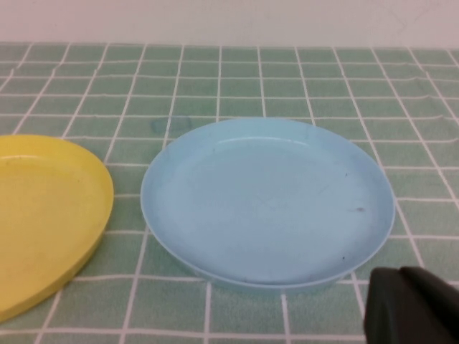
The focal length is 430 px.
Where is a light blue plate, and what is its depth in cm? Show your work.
Pixel: (267, 201)
Endpoints: (140, 203), (394, 203)
Size in pixels = 394 − 140 = 254 px
Physical size ≈ 18.8 cm
Distance from the camera = focal length × physical size ÷ size in pixels = 430 × 18.8 ÷ 254 = 31.8 cm
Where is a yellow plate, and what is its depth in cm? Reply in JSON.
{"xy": [46, 214], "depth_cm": 32.9}
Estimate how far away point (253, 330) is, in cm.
26.3
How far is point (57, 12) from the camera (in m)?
0.512
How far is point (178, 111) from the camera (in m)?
0.436
